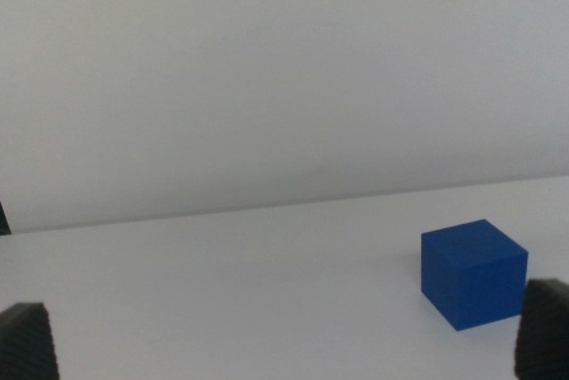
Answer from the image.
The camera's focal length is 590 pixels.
how far ahead along the gripper direction is the blue cube at (475, 261)
Measure in cm.
Answer: 24.2 centimeters
Tell me the sideways distance I'd have to cover to line up with the blue cube at (475, 261). Measure in cm.
Answer: Right: 13.6 centimeters
